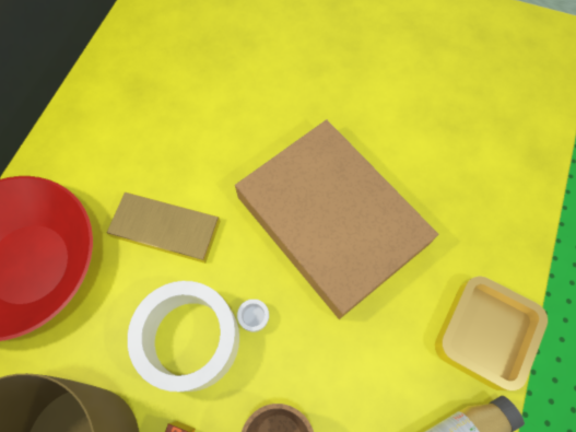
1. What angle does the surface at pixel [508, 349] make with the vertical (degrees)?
90
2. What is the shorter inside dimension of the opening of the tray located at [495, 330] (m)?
0.07
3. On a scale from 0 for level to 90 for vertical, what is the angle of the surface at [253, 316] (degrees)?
0
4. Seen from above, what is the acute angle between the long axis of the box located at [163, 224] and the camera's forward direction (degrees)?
74
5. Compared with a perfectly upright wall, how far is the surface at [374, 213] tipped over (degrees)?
90
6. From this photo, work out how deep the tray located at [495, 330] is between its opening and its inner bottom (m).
0.02
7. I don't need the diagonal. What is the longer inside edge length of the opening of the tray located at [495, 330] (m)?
0.08
